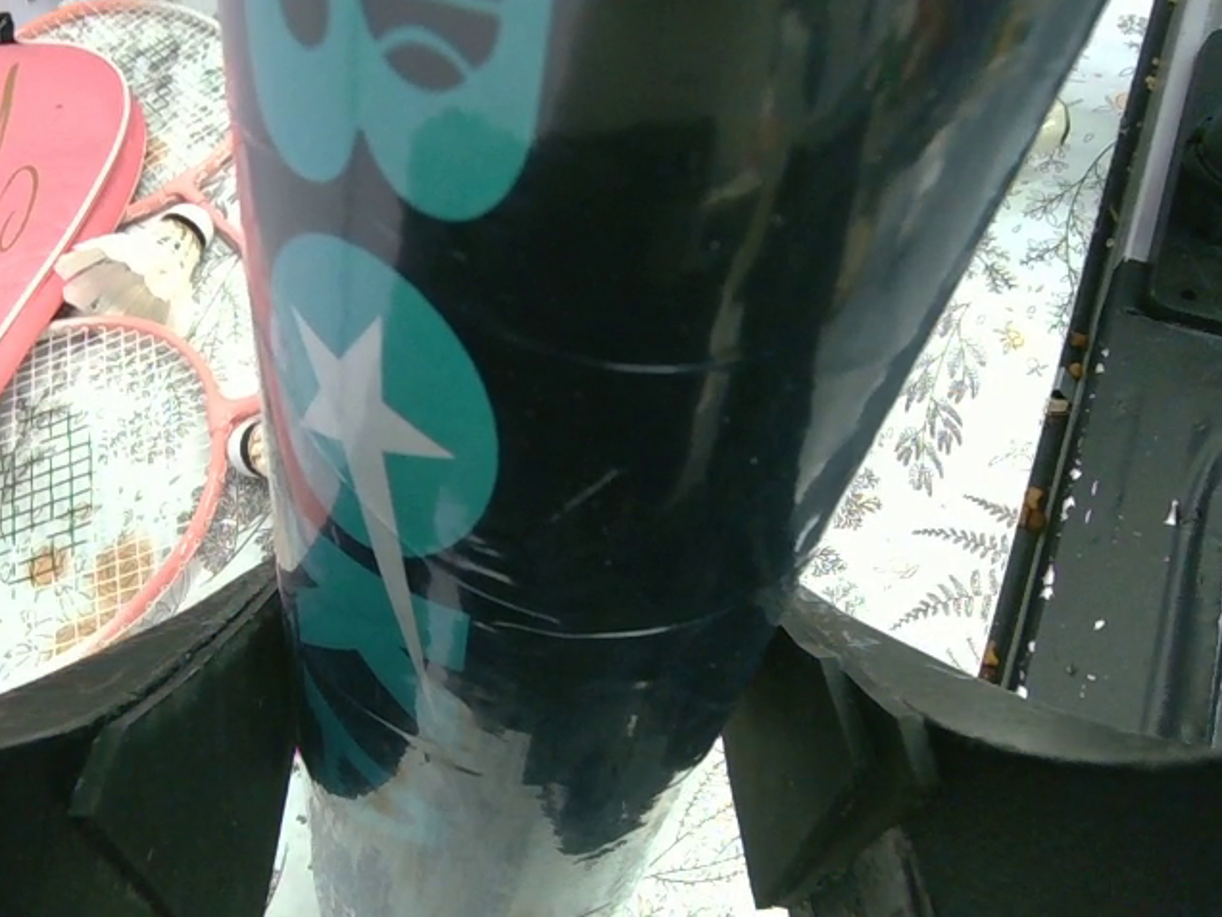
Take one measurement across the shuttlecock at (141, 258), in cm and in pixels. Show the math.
Actual size ≈ 5.6 cm
Opposite edges: (78, 244), (194, 271)
Size in pixels = √((194 - 78)² + (271 - 244)²) = 119 px
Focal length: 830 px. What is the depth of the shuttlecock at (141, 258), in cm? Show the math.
Distance = focal length · actual size / size in pixels = 830 · 5.6 / 119 = 39.1 cm
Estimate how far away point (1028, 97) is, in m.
0.054
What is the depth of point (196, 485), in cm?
39.2
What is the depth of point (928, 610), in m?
0.323
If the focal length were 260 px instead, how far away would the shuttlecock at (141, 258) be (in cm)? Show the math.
Distance = focal length · actual size / size in pixels = 260 · 5.6 / 119 = 12.2 cm
